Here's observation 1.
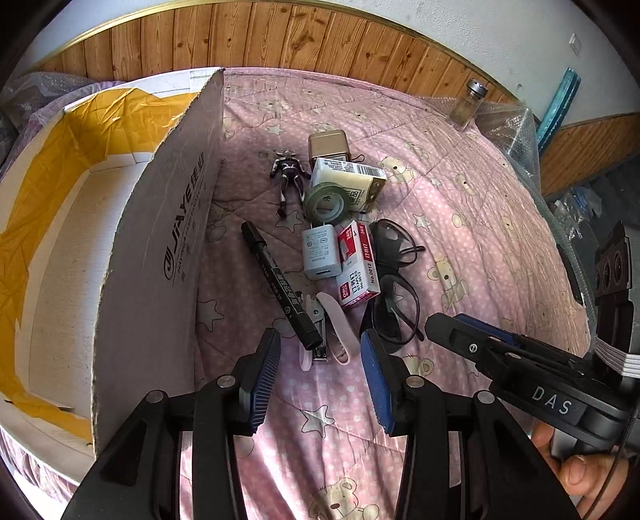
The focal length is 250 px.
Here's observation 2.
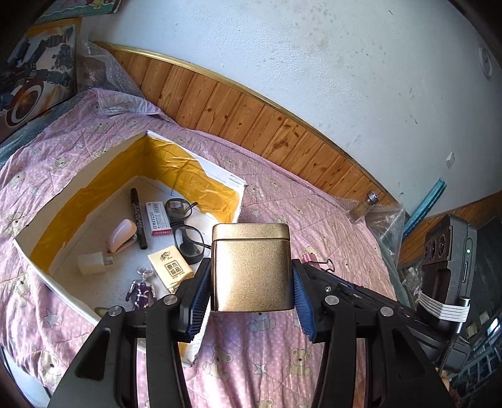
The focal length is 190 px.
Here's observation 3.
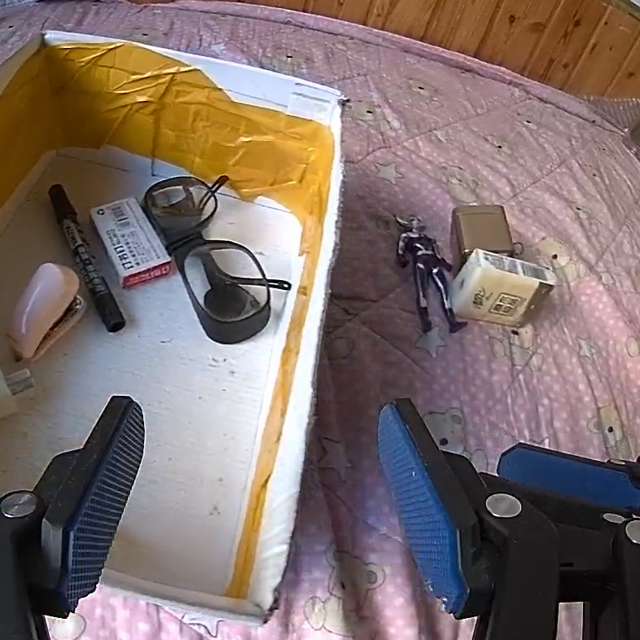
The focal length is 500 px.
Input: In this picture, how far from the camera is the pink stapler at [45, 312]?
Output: I'd say 27.8 cm.
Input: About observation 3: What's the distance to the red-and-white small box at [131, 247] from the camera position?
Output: Around 33.8 cm.
